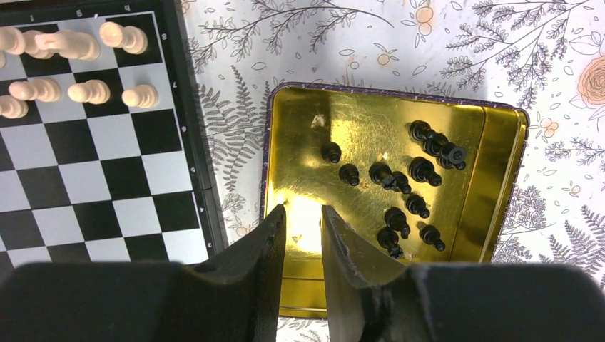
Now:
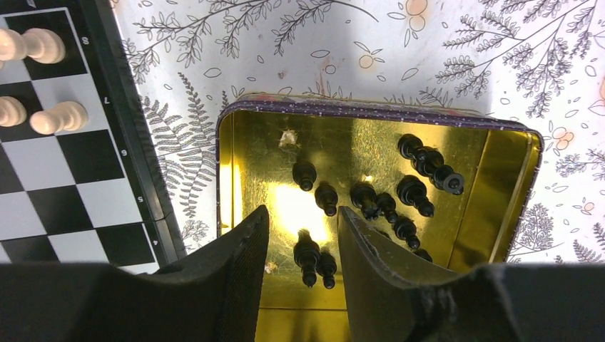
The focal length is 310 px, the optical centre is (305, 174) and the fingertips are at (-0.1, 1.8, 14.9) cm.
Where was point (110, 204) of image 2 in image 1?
[167, 174]
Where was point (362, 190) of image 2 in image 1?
[379, 167]
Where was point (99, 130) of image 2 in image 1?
[166, 109]
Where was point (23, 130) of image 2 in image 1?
[106, 108]
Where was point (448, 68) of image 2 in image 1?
[450, 66]
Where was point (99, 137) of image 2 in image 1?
[165, 115]
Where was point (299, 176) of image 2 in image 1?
[327, 152]
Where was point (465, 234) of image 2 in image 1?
[468, 211]
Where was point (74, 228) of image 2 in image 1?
[135, 194]
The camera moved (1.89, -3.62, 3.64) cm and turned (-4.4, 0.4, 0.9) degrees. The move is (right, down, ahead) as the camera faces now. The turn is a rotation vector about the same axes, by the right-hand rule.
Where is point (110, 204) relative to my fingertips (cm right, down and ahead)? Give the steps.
In image 1: (167, 174)
Lens distortion: small
Corrected for the turn = (167, 174) rotated by (4.4, -0.4, -0.9) degrees = (164, 152)
Parallax in x = 164 - 110 = 54 px
Pixels from centre = 164 - 305 = -141 px
Depth = (focal length * move right - pixels from centre * move ahead) / parallax = (310 * 1.89 - (-141) * 3.64) / 54 = (585.9 - (-513.24)) / 54 = 1099.14 / 54 = 20.4 cm
Right of the camera: about -13.0 cm
Down from the camera: about 2.0 cm
Offset = (right, down, depth) - fingertips = (-13.0, 2.0, 20.4) - (-0.1, 1.8, 14.9) = (-12.9, 0.2, 5.5) cm
If I closed now, would that point be between the fingertips? no
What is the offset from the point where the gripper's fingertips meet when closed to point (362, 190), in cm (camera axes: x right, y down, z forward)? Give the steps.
In image 1: (379, 167)
Lens distortion: small
Corrected for the turn = (379, 167) rotated by (4.4, -0.4, -0.9) degrees = (377, 142)
Parallax in y = 142 - 190 = -48 px
Pixels from centre = 142 - 174 = -32 px
Depth = (focal length * move down - pixels from centre * move ahead) / parallax = (310 * (-3.62) - (-32) * 3.64) / (-48) = (-1122.2 - (-116.48)) / (-48) = -1005.72 / (-48) = 21.0 cm
Right of the camera = (x - centre x) * depth / focal length = (362 - 305) * 21.0 / 310 = 3.9 cm
Down from the camera = (y - centre y) * depth / focal length = (190 - 174) * 21.0 / 310 = 1.1 cm
Offset = (right, down, depth) - fingertips = (3.9, 1.1, 21.0) - (-0.1, 1.8, 14.9) = (4.0, -0.7, 6.1) cm
If I closed now, would that point be between the fingertips? no
